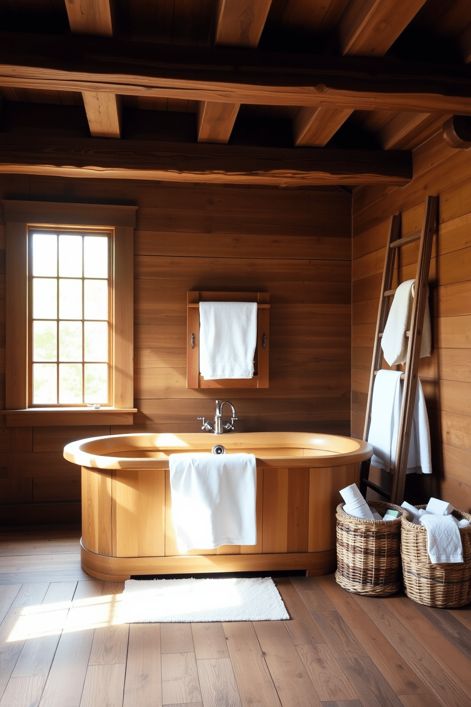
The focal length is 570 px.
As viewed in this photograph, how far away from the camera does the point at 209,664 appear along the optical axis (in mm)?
2086

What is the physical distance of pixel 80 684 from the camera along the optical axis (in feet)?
6.42

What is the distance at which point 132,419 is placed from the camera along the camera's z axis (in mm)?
3838

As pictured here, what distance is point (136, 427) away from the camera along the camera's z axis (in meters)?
3.89

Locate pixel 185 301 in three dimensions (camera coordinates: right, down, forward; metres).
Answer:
(-0.34, -0.35, 3.93)

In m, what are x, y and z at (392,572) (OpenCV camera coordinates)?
(0.74, 1.03, 2.69)

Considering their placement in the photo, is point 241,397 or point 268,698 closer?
point 268,698

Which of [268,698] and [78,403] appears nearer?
[268,698]

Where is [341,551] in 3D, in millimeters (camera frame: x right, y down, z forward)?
(515, 962, 2787)

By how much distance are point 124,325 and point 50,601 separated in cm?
179

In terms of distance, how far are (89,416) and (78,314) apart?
0.68 metres

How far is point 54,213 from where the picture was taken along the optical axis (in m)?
3.73

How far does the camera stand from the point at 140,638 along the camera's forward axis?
2.28 m

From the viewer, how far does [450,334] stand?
2.87 m

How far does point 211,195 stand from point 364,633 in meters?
2.83

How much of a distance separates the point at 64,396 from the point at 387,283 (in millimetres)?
2205

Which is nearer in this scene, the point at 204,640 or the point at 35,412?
the point at 204,640

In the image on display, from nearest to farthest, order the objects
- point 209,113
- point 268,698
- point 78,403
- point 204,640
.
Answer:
1. point 268,698
2. point 204,640
3. point 209,113
4. point 78,403

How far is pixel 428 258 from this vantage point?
3.00 metres

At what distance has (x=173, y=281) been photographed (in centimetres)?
390

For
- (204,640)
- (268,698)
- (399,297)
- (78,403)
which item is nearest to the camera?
(268,698)

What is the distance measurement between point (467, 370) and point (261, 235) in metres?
1.82

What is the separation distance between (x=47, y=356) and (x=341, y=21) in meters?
2.66
